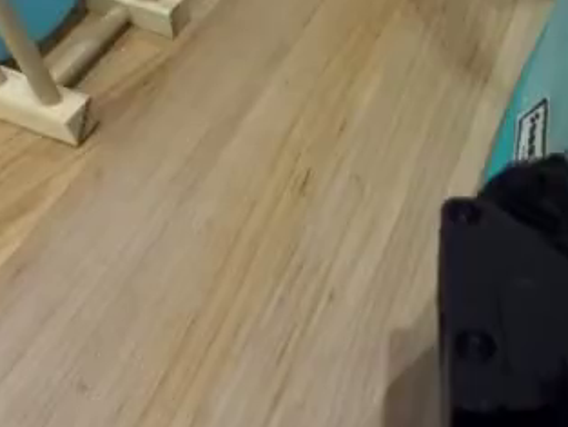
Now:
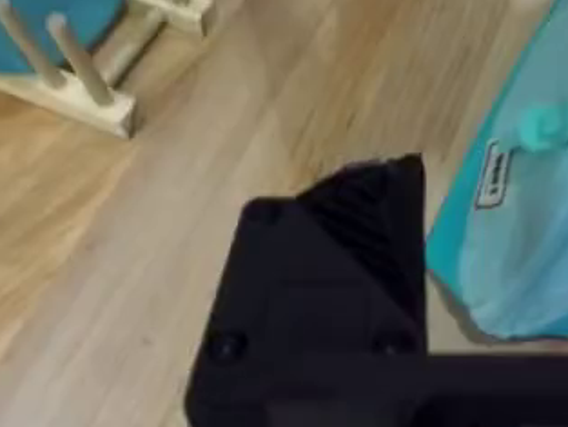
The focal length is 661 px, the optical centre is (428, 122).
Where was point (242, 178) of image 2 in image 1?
[213, 188]
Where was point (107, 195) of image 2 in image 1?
[47, 209]
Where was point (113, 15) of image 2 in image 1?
[70, 13]
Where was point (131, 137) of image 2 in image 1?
[81, 143]
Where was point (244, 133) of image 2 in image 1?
[216, 138]
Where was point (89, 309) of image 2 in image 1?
[11, 347]
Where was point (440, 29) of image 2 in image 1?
[442, 29]
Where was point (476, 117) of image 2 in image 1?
[488, 119]
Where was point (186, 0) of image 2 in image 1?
out of view
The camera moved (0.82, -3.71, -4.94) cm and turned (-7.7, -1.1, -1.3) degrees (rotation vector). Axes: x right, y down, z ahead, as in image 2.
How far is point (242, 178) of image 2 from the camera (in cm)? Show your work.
Match in image 1: (213, 188)
Lens distortion: small
Without the rotation = (213, 188) rotated by (7.7, 1.1, 1.3) degrees = (227, 94)
Shift in y = 94 - 178 = -84 px
Pixels from centre = 94 - 122 = -28 px
Depth = (focal length · move down - pixels from centre · move ahead) / shift = (661 · (-3.71) - (-28) · (-4.94)) / (-84) = (-2452.31 - 138.32) / (-84) = -2590.63 / (-84) = 30.8 cm
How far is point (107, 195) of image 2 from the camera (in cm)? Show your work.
Match in image 1: (47, 209)
Lens distortion: small
Without the rotation = (47, 209) rotated by (7.7, 1.1, 1.3) degrees = (66, 111)
Shift in y = 111 - 195 = -84 px
Pixels from centre = 111 - 122 = -11 px
Depth = (focal length · move down - pixels from centre · move ahead) / shift = (661 · (-3.71) - (-11) · (-4.94)) / (-84) = (-2452.31 - 54.34) / (-84) = -2506.65 / (-84) = 29.8 cm
